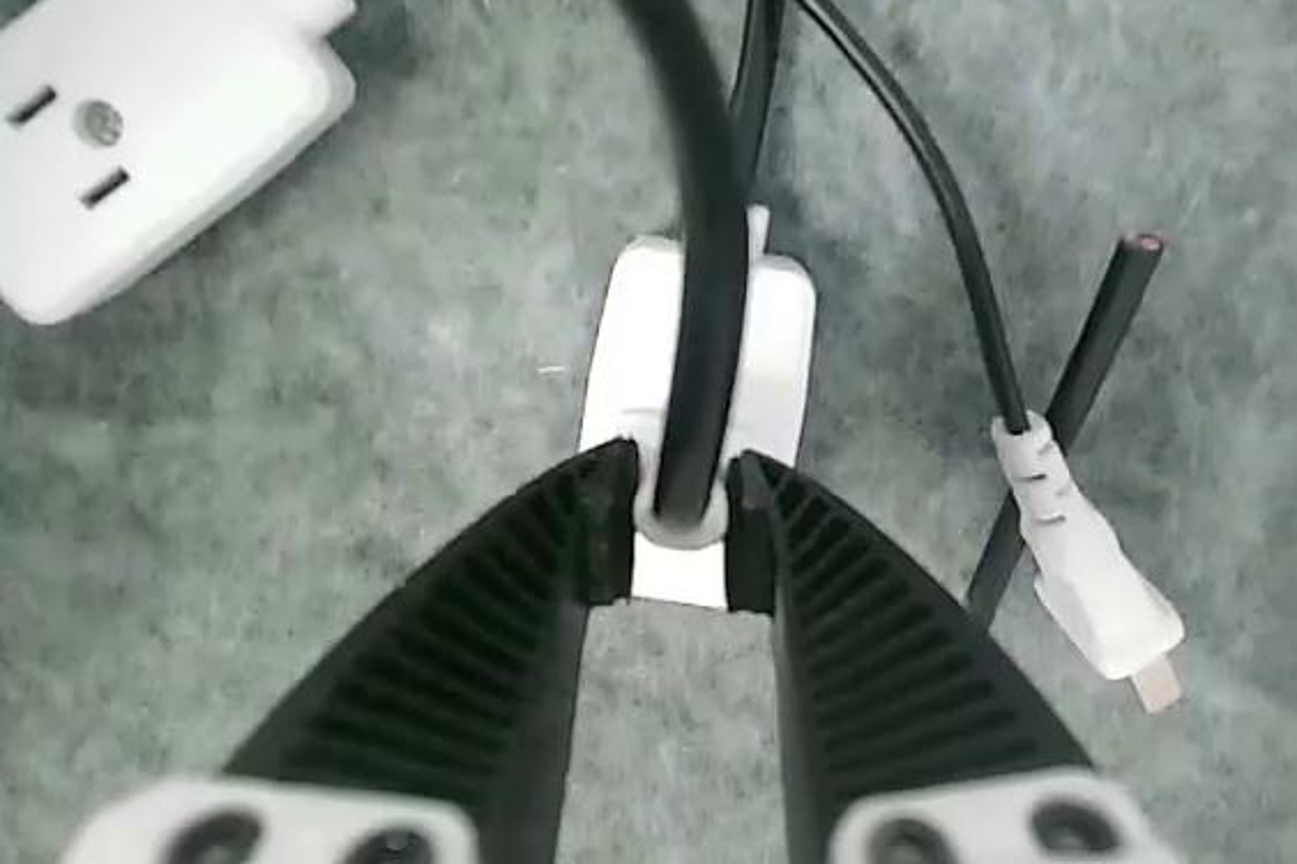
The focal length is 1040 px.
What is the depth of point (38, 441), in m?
0.148
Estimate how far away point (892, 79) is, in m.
0.129
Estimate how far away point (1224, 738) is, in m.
0.168
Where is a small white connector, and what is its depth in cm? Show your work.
Pixel: (1090, 577)
Edge pixels: (993, 439), (1150, 667)
Span in the image = √((1150 − 993)² + (667 − 439)²) = 277 px
True span ≈ 3.6 cm
Depth = focal length × true span ÷ span in the image = 1040 × 3.6 ÷ 277 = 13.5 cm
